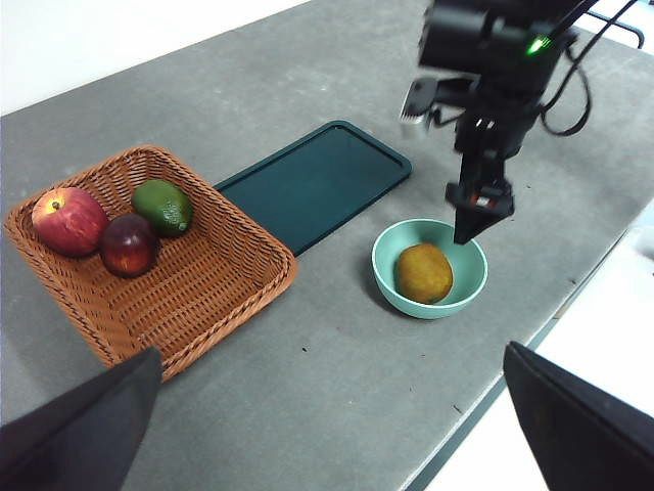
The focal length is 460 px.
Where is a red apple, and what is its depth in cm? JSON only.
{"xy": [67, 219], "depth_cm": 48.8}
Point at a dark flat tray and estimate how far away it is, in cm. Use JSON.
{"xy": [315, 183], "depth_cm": 64.0}
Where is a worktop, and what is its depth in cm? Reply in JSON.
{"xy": [347, 380], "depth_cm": 45.8}
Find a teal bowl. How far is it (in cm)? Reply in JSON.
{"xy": [465, 261], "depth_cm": 51.9}
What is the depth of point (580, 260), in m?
0.564
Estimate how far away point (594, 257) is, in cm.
56.9
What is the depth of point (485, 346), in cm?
48.7
